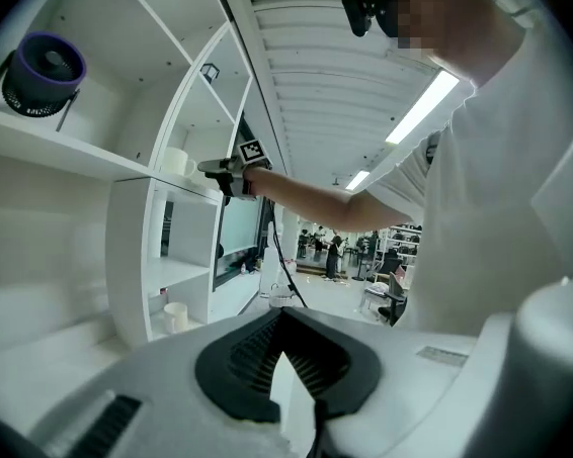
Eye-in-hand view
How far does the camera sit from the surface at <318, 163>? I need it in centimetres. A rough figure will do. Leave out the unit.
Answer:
349
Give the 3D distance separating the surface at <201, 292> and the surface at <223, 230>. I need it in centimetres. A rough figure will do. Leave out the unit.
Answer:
144
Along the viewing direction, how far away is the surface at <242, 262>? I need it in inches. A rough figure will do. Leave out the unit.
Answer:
104
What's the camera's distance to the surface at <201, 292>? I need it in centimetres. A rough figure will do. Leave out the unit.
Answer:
51
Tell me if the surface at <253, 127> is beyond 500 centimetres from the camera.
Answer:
No.
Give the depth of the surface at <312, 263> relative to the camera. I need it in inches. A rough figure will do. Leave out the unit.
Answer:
163
